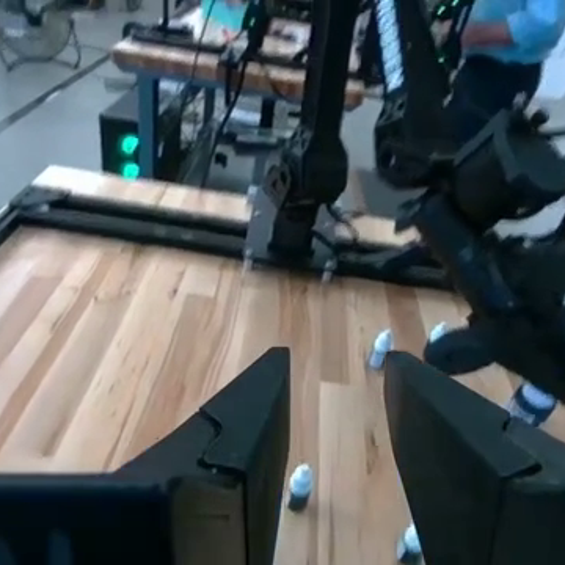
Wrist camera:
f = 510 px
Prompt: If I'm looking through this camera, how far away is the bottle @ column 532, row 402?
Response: about 17 inches

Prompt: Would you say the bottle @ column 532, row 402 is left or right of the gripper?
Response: right

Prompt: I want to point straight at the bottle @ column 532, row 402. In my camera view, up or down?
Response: down

